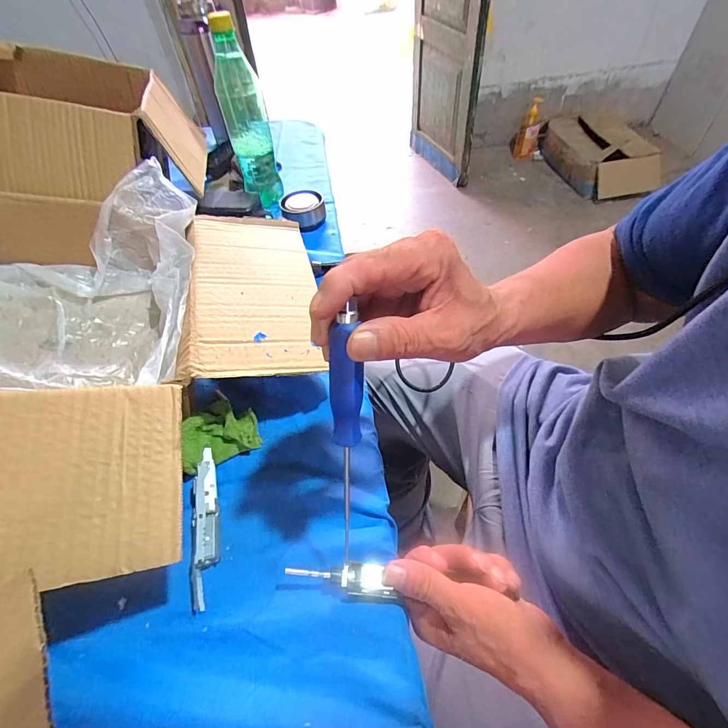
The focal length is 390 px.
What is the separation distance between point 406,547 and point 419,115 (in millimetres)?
1847

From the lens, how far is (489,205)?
5.534ft

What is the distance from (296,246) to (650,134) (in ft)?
7.54

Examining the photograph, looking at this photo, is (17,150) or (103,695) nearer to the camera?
(103,695)

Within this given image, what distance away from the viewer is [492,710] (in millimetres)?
312

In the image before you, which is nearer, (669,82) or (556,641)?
(556,641)

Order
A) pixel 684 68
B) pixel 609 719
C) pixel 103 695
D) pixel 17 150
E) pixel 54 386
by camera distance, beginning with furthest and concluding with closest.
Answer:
pixel 684 68 > pixel 17 150 > pixel 54 386 > pixel 103 695 > pixel 609 719

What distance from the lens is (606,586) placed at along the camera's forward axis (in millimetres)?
289

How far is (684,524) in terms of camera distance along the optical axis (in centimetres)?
25.4

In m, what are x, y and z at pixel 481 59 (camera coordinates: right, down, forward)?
(0.457, -1.184, 1.501)

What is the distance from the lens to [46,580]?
0.726 ft

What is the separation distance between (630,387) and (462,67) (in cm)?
160.2

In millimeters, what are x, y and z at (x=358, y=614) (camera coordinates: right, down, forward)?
(-4, 180, 277)

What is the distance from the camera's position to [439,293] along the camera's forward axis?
22.1 centimetres

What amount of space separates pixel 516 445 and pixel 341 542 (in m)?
0.23

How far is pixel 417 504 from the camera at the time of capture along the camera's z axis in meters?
0.72

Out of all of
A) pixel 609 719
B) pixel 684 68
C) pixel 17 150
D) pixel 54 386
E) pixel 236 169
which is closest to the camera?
pixel 609 719

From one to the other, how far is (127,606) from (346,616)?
0.16 metres

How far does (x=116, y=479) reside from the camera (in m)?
0.25

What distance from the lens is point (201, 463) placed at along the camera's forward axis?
1.104 ft

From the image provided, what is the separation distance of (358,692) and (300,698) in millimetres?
37

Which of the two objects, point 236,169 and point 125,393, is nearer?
point 125,393

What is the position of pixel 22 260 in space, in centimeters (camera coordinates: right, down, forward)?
(-37.4, -11.3, 42.2)
